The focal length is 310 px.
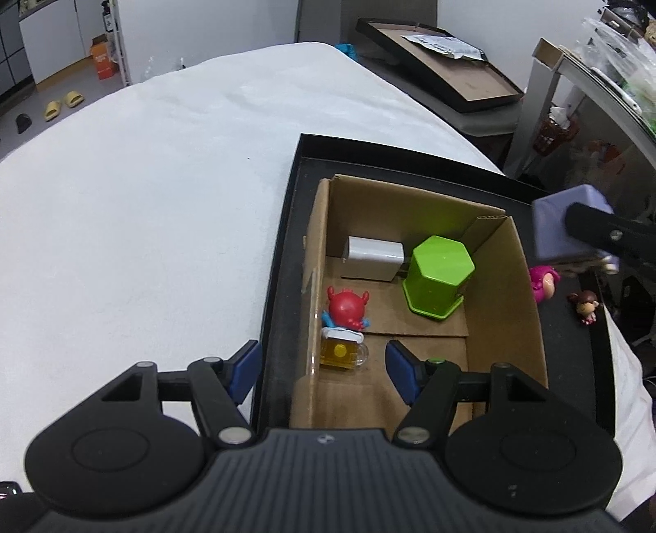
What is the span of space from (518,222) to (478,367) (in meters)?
0.232

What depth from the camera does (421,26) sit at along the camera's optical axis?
2.149 ft

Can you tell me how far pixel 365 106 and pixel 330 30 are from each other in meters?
1.120

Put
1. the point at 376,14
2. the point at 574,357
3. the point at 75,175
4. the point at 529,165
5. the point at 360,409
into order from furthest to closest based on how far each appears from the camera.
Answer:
1. the point at 529,165
2. the point at 376,14
3. the point at 75,175
4. the point at 574,357
5. the point at 360,409

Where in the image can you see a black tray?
(282, 255)

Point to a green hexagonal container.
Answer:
(441, 276)

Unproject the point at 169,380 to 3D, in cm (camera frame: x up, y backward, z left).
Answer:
(-3.5, -8.7, 5.1)

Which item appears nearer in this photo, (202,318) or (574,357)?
(202,318)

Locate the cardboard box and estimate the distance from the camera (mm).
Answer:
(529, 304), 181 mm

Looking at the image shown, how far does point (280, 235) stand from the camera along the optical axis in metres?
0.269

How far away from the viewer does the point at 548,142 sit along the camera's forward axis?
0.482 meters

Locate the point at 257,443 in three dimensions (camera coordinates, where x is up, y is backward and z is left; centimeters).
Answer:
(-3.7, -5.8, 1.5)

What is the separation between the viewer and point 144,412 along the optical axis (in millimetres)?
61

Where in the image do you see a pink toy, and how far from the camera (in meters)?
[544, 280], 0.275 meters

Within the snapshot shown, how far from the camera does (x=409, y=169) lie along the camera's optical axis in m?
0.350

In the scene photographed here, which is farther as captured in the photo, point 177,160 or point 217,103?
point 217,103

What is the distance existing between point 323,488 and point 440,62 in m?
0.856

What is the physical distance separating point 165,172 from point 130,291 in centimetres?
15.8

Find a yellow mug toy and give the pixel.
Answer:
(341,350)

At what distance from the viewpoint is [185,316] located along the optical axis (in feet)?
0.789

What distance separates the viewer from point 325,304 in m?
0.251

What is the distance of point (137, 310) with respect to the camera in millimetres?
235

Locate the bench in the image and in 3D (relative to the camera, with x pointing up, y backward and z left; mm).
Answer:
[143, 197], at (88, -298, 206)
